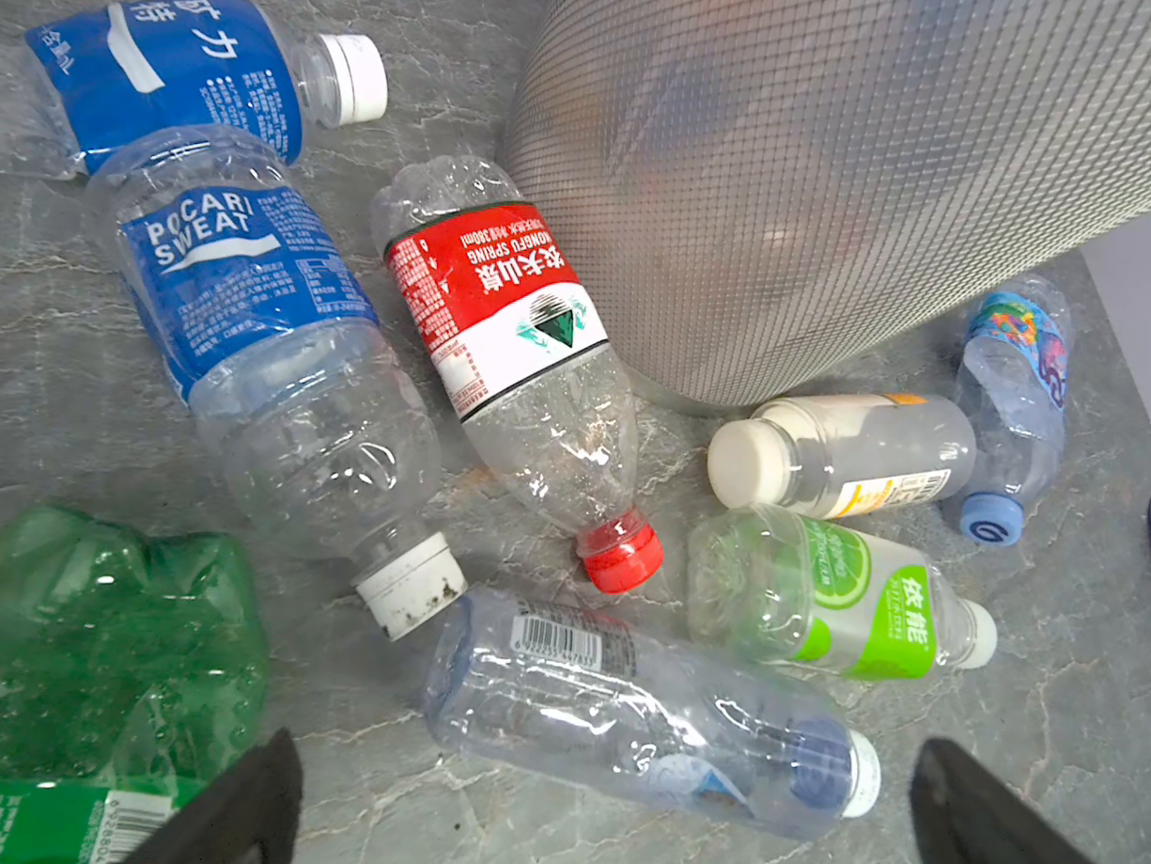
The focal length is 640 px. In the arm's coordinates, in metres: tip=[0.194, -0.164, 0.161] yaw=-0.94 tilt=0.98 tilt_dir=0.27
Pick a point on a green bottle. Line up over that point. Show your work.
Green bottle: at (812, 593)
Where the gripper would land: (371, 757)
Gap right in the image: about 0.151 m
Gap up in the image: about 0.054 m
Image right, in the arm's axes = (cos(yaw), sin(yaw)) = (cos(-0.94), sin(-0.94)) = (0.590, -0.808)
Image up, in the arm's axes = (-sin(yaw), cos(yaw)) = (0.808, 0.590)
Move = gap right * image right + gap up * image up = 0.151 * (0.590, -0.808) + 0.054 * (0.808, 0.590) = (0.133, -0.090) m
Goal = tip + move = (0.194, -0.164) + (0.133, -0.090) = (0.327, -0.254) m
Length of the move = sqrt(0.133^2 + (-0.090)^2) = 0.161 m
Lined up already (within 0.02 m)? 0.161 >= 0.02, so no
